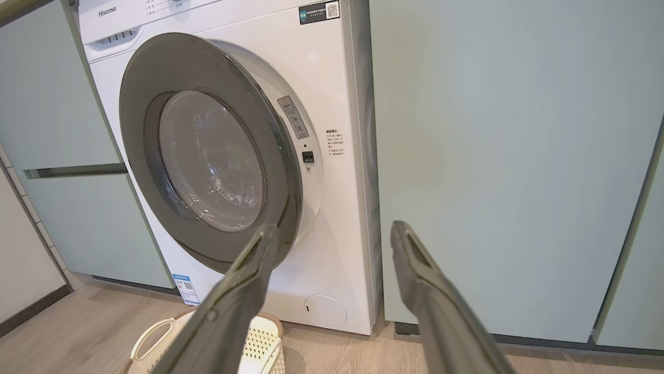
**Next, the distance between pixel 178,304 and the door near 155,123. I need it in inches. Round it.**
24 in

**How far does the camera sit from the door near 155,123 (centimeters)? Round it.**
60 cm

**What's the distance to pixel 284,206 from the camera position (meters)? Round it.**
0.54 m

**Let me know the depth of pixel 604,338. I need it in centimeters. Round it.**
52 cm

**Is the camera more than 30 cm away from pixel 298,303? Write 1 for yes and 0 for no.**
1

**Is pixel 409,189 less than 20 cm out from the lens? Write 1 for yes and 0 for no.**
0

